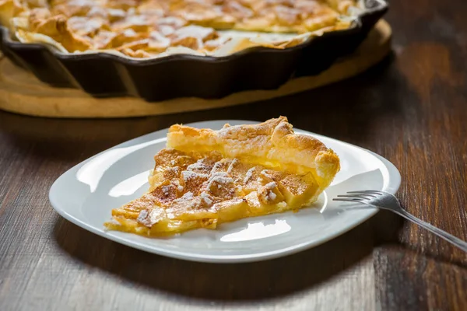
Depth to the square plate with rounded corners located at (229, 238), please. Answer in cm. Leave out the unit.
66.2
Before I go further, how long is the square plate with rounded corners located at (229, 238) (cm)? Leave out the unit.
22.5
